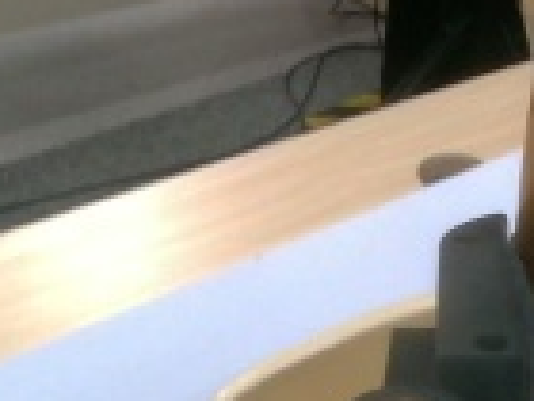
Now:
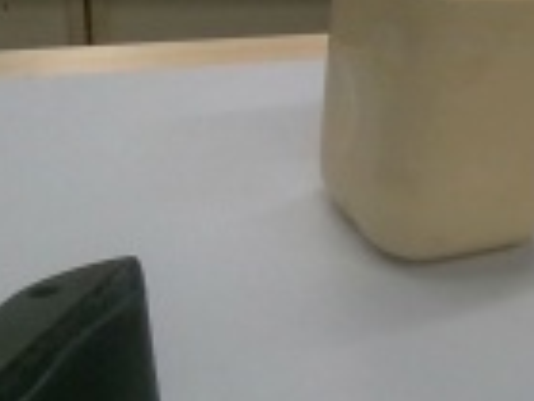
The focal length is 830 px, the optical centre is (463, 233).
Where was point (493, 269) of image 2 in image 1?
out of view
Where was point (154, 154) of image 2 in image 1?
out of view
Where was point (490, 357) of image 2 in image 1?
out of view
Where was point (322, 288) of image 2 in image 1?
out of view
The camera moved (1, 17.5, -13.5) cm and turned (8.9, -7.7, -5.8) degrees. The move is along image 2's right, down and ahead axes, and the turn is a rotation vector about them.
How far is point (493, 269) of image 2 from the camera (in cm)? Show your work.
Same point in image 1: out of view, so can't triangulate
Depth: about 33.4 cm
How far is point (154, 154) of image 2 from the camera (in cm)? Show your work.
Same point in image 1: out of view, so can't triangulate
Depth: about 37.1 cm
